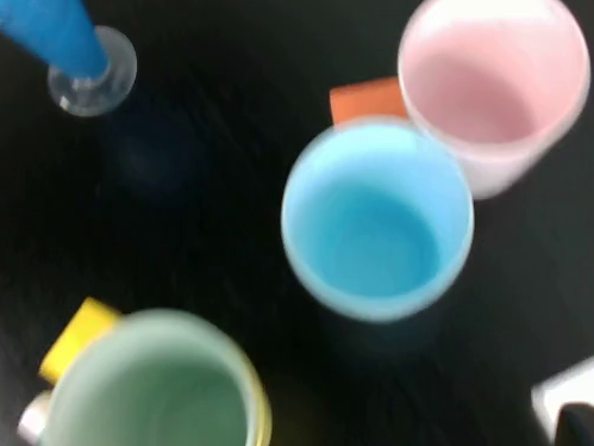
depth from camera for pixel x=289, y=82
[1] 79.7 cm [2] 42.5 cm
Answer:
[2] 42.5 cm
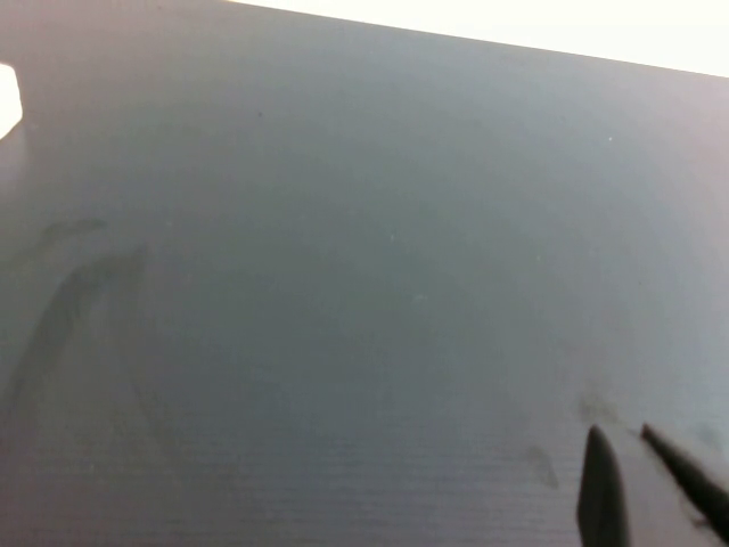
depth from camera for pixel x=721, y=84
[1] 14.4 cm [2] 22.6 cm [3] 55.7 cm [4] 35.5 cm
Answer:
[3] 55.7 cm
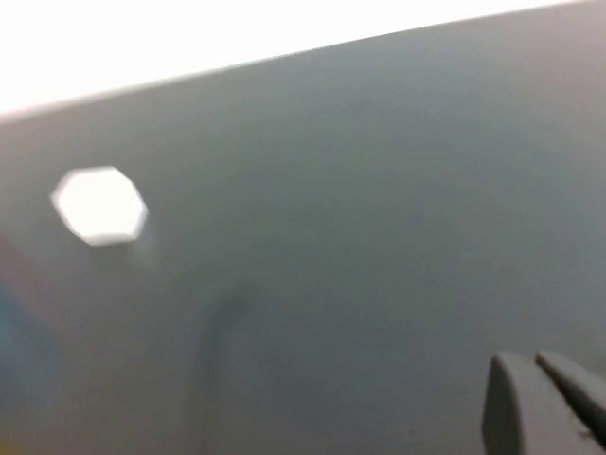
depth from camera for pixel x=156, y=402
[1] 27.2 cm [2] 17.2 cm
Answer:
[1] 27.2 cm
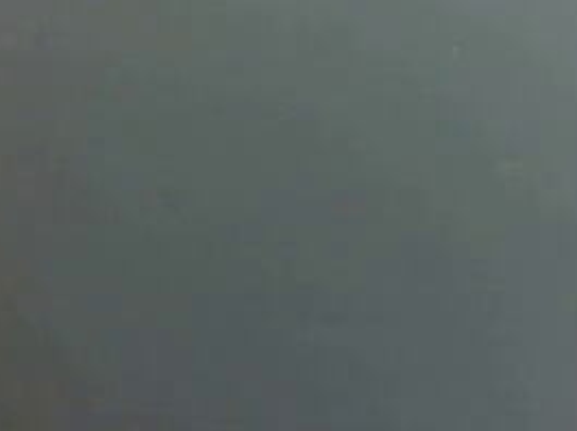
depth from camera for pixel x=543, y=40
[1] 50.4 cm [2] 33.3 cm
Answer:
[2] 33.3 cm
